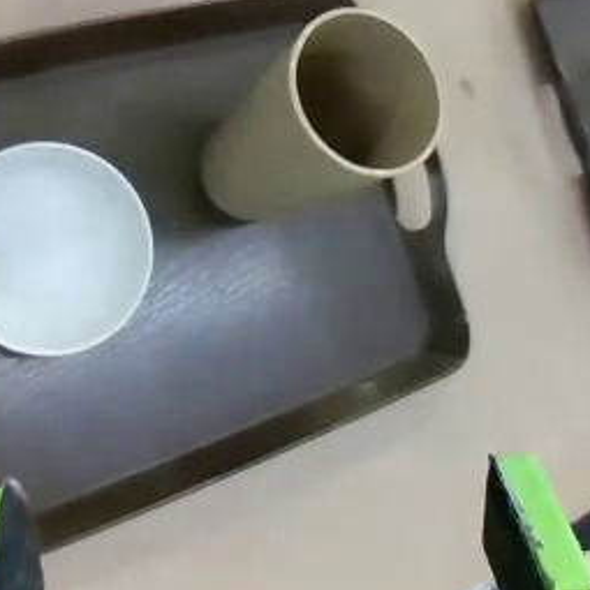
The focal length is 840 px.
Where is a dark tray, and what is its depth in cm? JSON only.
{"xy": [292, 338], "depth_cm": 54.1}
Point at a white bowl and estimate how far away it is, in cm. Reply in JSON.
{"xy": [49, 246], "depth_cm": 46.3}
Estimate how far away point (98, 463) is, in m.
0.470
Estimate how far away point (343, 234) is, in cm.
57.5
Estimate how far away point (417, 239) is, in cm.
60.0
